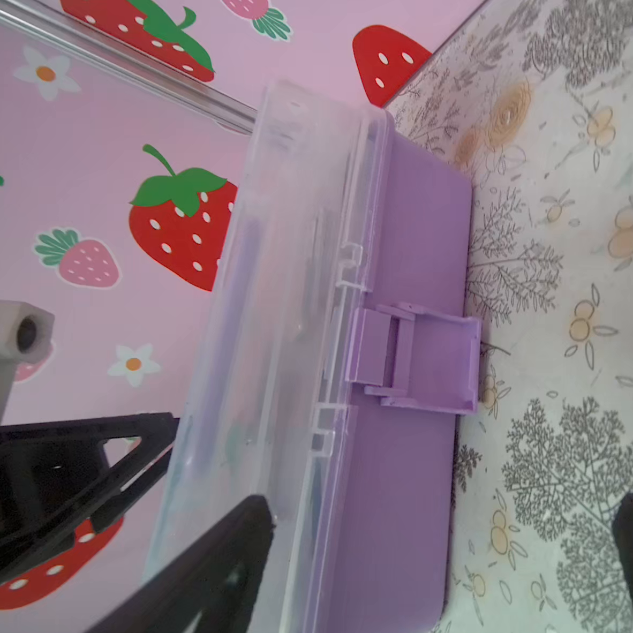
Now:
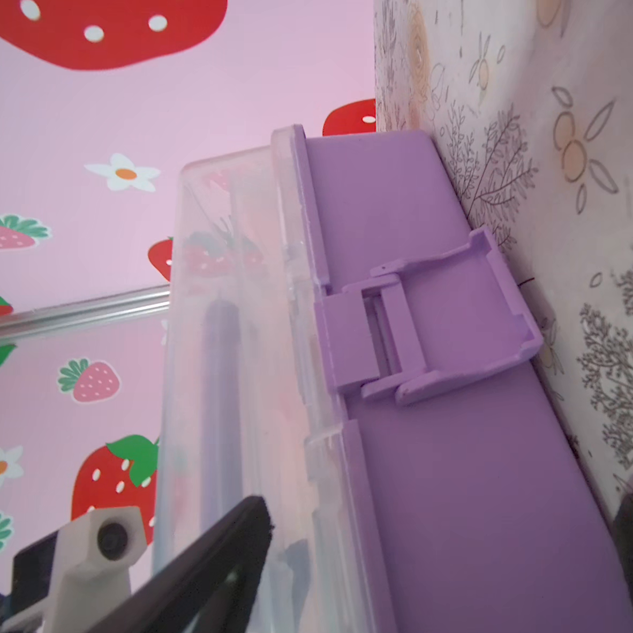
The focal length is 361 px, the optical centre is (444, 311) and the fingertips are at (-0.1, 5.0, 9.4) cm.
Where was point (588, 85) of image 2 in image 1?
[611, 310]
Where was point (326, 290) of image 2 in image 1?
[365, 298]
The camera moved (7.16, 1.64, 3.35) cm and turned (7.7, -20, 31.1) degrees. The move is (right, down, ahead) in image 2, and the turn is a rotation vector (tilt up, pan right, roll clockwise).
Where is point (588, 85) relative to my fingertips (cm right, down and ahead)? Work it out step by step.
Same point in image 1: (611, 310)
Lens distortion: small
Corrected for the turn = (611, 310) rotated by (-7.7, 20, -31.1) degrees = (773, 215)
Parallax in x = 773 - 588 = 185 px
Pixels from centre = 773 - 444 = 329 px
Depth = (focal length * move right - pixels from centre * move ahead) / parallax = (361 * 7.16 - 329 * 3.35) / 185 = (2584.76 - 1102.15) / 185 = 1482.61 / 185 = 8.0 cm
Right of the camera: about 3.2 cm
Down from the camera: about -4.7 cm
Offset = (right, down, depth) - fingertips = (3.2, -4.7, 8.0) - (-0.1, 5.0, 9.4) = (3.3, -9.7, -1.4) cm
Between the fingers? no
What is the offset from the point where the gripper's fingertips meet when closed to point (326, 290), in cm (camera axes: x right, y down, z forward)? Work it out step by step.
Same point in image 1: (365, 298)
Lens distortion: small
Corrected for the turn = (365, 298) rotated by (-7.7, 20, -31.1) degrees = (504, 354)
Parallax in x = 504 - 326 = 178 px
Pixels from centre = 504 - 444 = 60 px
Depth = (focal length * move right - pixels from centre * move ahead) / parallax = (361 * 7.16 - 60 * 3.35) / 178 = (2584.76 - 201) / 178 = 2383.76 / 178 = 13.4 cm
Right of the camera = (x - centre x) * depth / focal length = (326 - 444) * 13.4 / 361 = -4.4 cm
Down from the camera = (y - centre y) * depth / focal length = (290 - 311) * 13.4 / 361 = -0.8 cm
Offset = (right, down, depth) - fingertips = (-4.4, -0.8, 13.4) - (-0.1, 5.0, 9.4) = (-4.3, -5.8, 4.0) cm
Between the fingers? no
